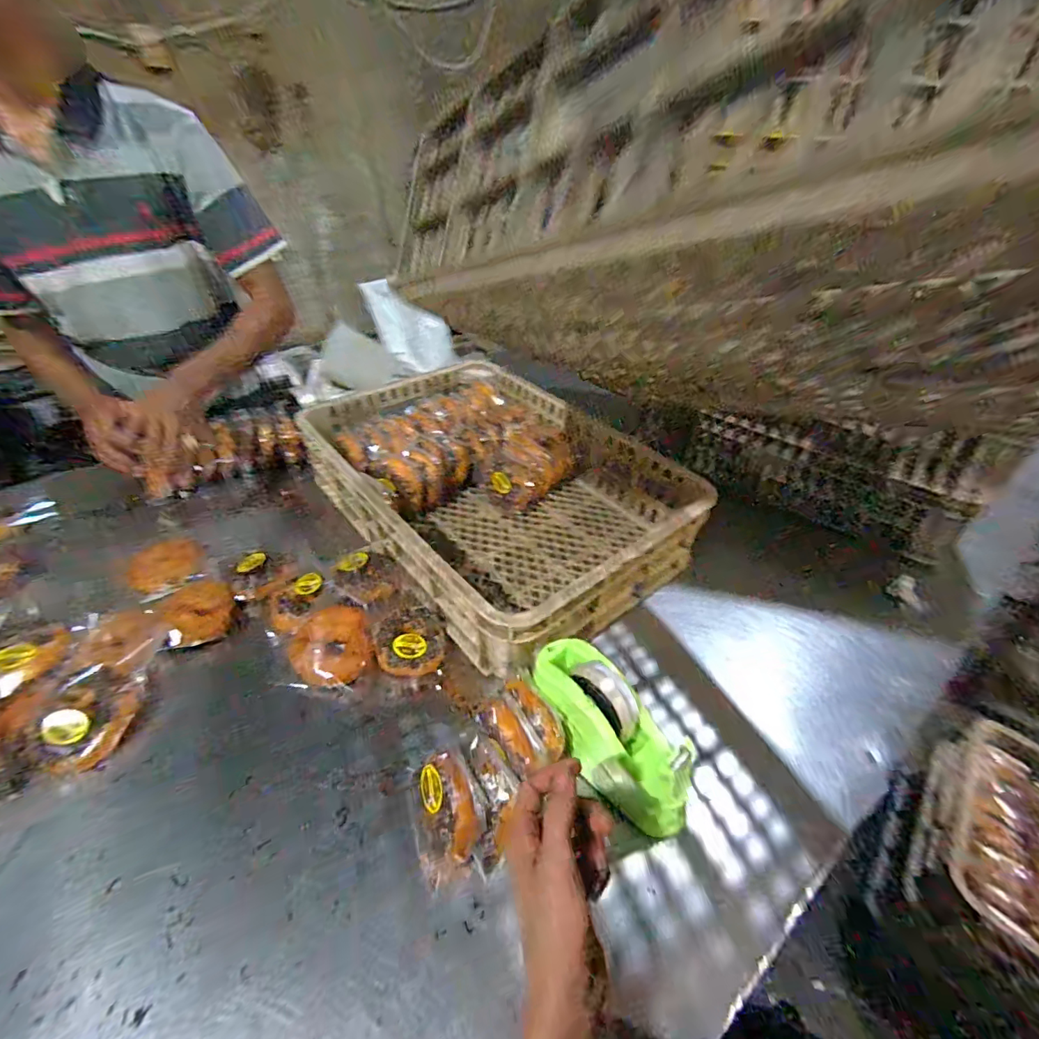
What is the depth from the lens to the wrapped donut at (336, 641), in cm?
63.5
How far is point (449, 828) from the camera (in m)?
0.435
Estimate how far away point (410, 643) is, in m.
0.633
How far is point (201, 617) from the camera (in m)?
0.647
